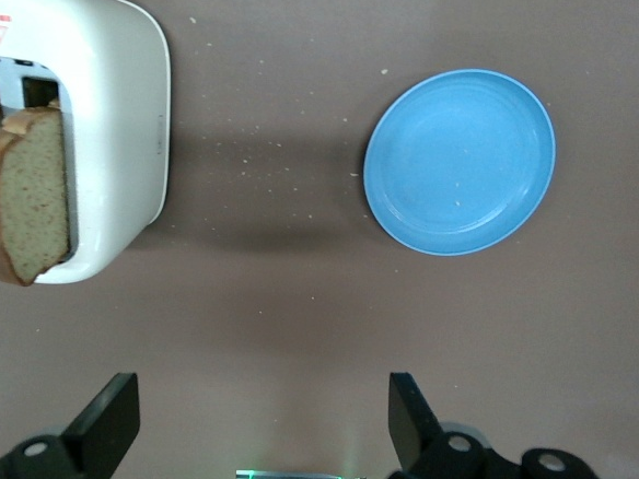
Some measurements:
1. If this photo were flipped horizontally, would the white toaster appear on the left or right side of the gripper?
Right
2. Sideways bump of the white toaster with the gripper: leading edge is left or right, camera view?
Left
